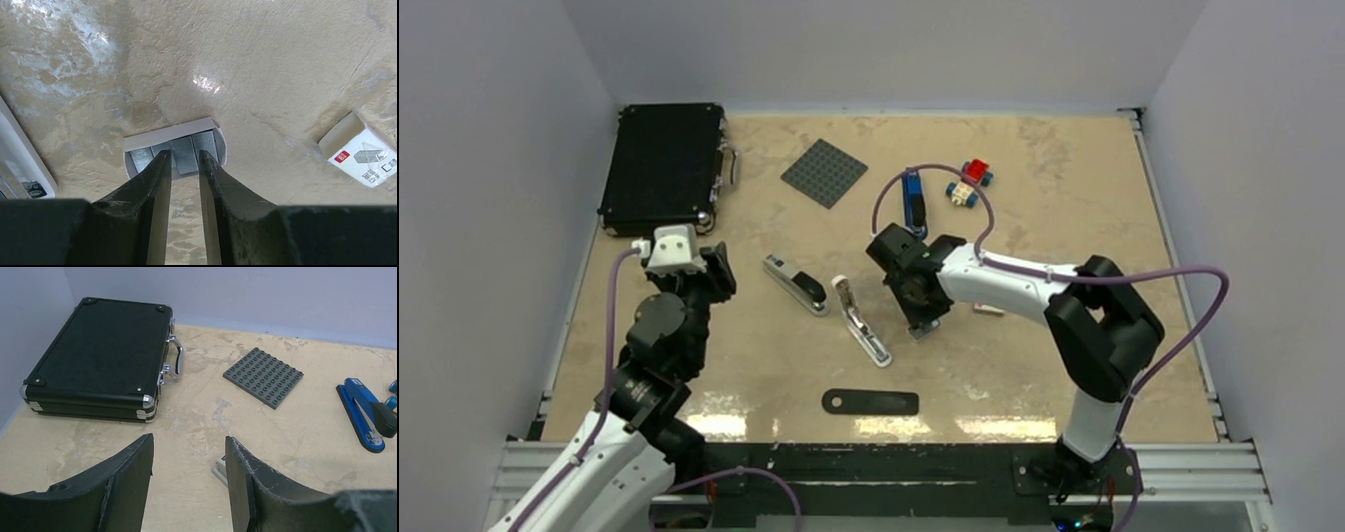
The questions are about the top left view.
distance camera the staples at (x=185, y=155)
0.154 metres.
